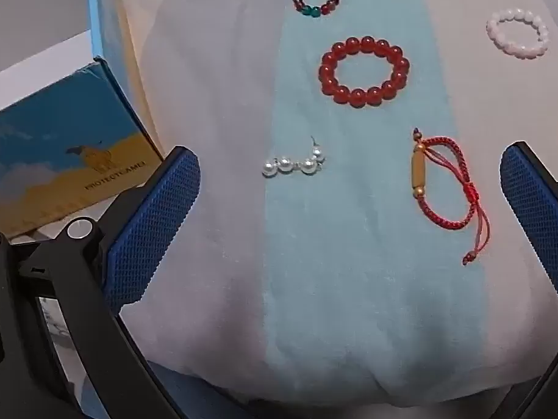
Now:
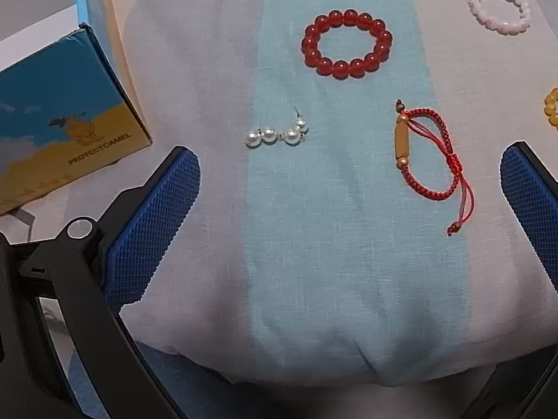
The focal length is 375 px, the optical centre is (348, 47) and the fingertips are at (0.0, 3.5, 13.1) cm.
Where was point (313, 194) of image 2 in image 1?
[330, 224]
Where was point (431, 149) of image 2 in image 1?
[448, 178]
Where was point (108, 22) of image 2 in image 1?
[125, 49]
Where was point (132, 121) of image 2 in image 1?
[148, 150]
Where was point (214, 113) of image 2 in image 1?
[233, 142]
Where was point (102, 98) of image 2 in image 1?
[118, 127]
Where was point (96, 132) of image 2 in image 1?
[112, 159]
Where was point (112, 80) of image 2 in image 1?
[128, 110]
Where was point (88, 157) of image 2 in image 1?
[104, 183]
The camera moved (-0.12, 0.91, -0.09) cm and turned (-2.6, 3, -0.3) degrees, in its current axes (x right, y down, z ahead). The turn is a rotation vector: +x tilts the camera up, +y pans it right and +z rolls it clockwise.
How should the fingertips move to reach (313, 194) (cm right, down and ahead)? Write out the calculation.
Same point in image 1: (330, 224)
Lens distortion: too large to triangulate
Depth ≈ 23.2 cm
Right of the camera ≈ -2.3 cm
Down from the camera ≈ 9.6 cm
From the fingertips = (right, down, depth) - fingertips = (-2.3, 9.6, 23.2) - (0.0, 3.5, 13.1) = (-2.3, 6.1, 10.1) cm
Between the fingers? no
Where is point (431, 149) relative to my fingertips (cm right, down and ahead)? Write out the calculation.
Same point in image 1: (448, 178)
Lens distortion: too large to triangulate
Depth ≈ 26.0 cm
Right of the camera ≈ 6.0 cm
Down from the camera ≈ 7.3 cm
From the fingertips = (right, down, depth) - fingertips = (6.0, 7.3, 26.0) - (0.0, 3.5, 13.1) = (6.0, 3.8, 12.9) cm
Between the fingers? no
